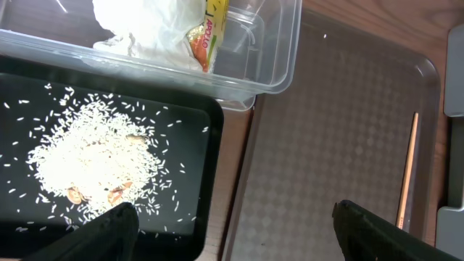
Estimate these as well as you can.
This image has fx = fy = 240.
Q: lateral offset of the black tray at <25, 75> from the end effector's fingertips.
0.236 metres to the left.
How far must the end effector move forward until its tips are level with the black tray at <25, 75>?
About 0.193 metres.
